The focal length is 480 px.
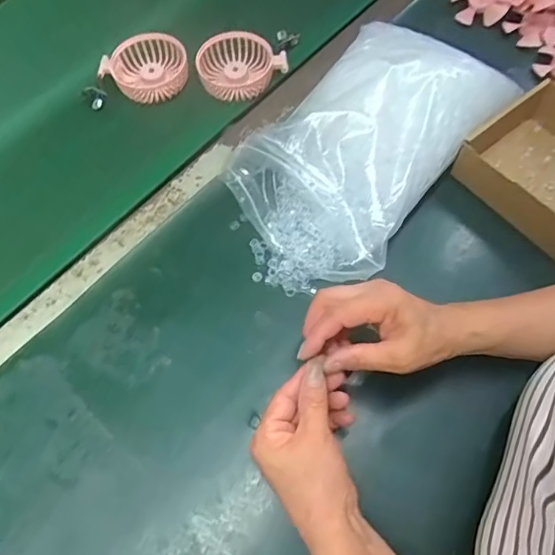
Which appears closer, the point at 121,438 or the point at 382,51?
the point at 121,438

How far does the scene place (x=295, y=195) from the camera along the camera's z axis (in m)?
0.497

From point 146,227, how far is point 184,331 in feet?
0.404

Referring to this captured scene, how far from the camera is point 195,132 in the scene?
63.4cm

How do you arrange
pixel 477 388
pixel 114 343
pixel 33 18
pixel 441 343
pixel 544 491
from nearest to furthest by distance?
1. pixel 544 491
2. pixel 441 343
3. pixel 477 388
4. pixel 114 343
5. pixel 33 18

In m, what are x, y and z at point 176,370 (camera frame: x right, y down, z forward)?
(-0.091, 0.084, 0.432)

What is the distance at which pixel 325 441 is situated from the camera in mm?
330

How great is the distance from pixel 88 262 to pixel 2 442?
0.179 metres

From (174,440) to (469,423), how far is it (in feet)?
0.817

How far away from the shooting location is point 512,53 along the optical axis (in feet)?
1.930

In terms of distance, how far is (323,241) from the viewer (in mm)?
470

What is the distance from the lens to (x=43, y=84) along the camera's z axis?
2.642ft

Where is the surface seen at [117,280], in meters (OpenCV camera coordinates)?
(-0.156, 0.003, 0.468)

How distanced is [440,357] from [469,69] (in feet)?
1.033

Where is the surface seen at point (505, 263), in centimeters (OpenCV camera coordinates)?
(24.3, -1.5, 51.1)

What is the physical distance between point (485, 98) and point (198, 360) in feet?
1.263

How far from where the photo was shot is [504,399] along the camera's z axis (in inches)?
15.65

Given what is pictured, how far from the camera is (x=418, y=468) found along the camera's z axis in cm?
40.7

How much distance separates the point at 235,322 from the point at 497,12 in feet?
1.701

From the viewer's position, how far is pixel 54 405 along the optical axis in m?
0.414

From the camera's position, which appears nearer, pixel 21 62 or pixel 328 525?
pixel 328 525

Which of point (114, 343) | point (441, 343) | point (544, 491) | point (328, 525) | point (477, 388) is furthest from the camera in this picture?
point (114, 343)

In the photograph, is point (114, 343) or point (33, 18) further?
point (33, 18)
